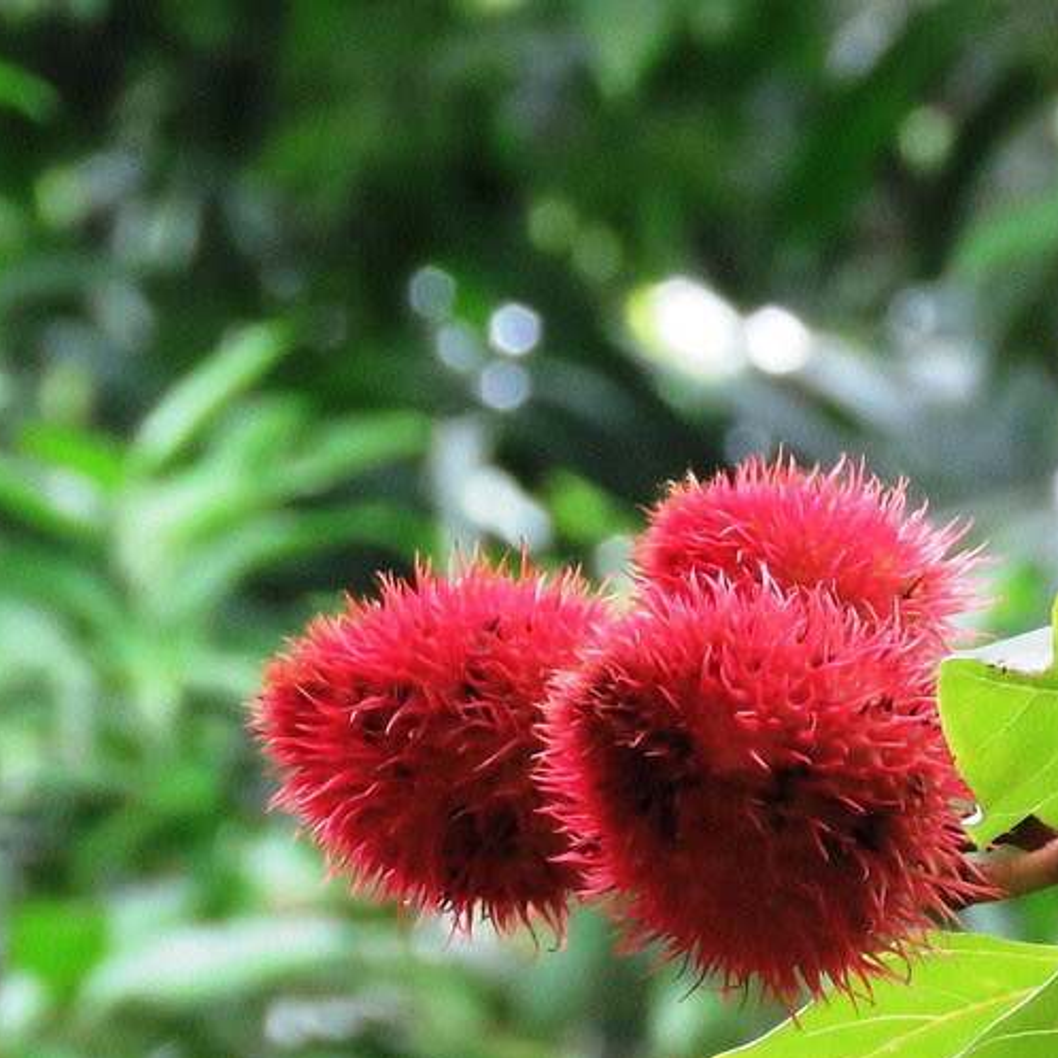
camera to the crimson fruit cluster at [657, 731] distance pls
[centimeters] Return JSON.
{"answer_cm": 35.2}
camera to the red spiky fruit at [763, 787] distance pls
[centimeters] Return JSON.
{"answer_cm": 35.2}
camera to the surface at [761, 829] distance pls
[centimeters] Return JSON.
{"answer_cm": 35.2}
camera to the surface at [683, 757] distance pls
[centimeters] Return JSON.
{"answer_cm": 35.1}
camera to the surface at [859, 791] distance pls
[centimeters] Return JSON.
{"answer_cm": 35.9}
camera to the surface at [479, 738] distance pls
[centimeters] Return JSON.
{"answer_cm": 38.2}
